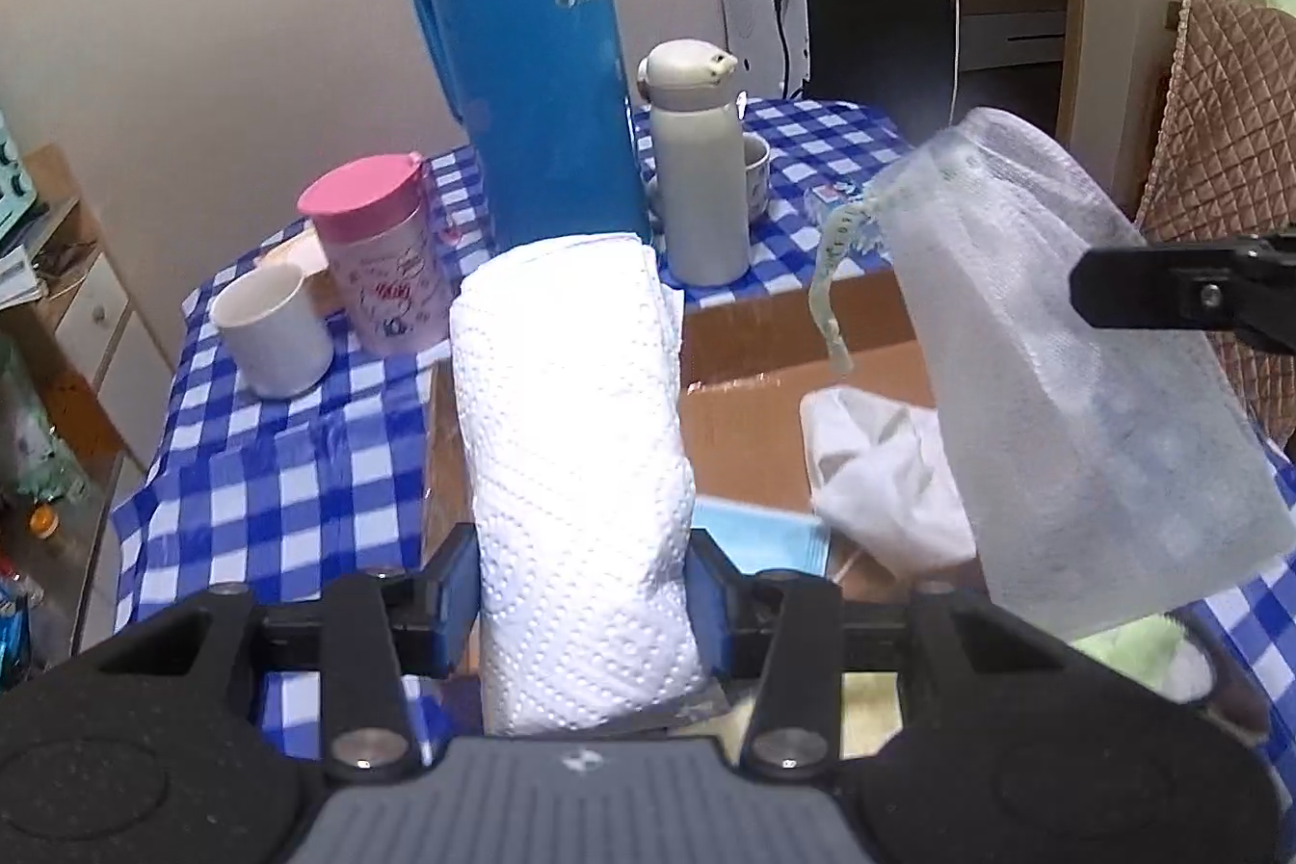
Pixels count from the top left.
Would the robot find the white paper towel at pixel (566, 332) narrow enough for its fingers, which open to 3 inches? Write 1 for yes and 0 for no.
1

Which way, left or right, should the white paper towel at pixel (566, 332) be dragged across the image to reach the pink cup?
left

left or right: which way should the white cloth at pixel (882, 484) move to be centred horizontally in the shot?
left

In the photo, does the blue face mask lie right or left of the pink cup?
right

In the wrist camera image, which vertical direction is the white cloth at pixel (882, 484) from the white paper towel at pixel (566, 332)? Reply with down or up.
down

